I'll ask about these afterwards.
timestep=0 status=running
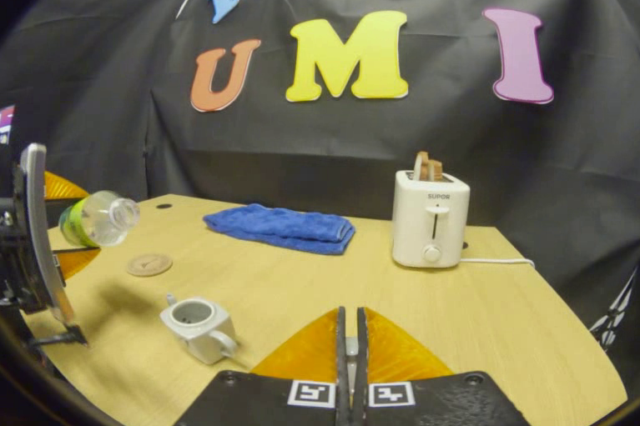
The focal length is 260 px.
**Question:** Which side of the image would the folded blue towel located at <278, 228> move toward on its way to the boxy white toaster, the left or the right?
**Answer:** Right

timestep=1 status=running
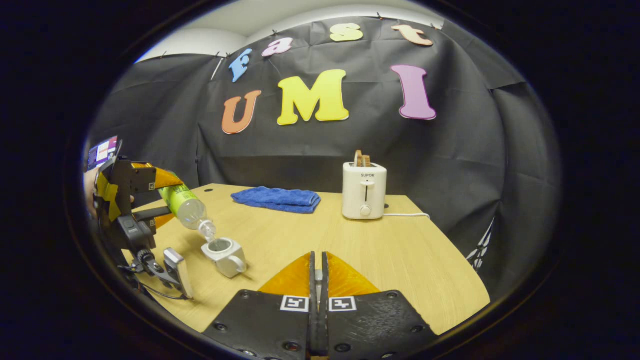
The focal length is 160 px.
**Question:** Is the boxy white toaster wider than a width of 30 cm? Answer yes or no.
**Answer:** No

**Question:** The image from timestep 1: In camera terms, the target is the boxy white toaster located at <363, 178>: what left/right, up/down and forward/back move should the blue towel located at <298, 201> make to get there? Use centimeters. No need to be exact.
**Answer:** 18 cm to the right, then 8 cm up, then 13 cm back

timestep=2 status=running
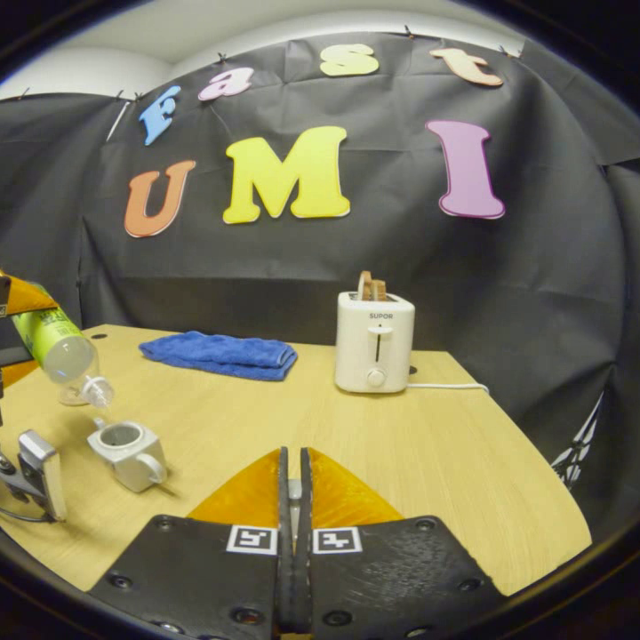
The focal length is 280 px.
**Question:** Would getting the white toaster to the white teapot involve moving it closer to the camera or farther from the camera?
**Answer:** Closer

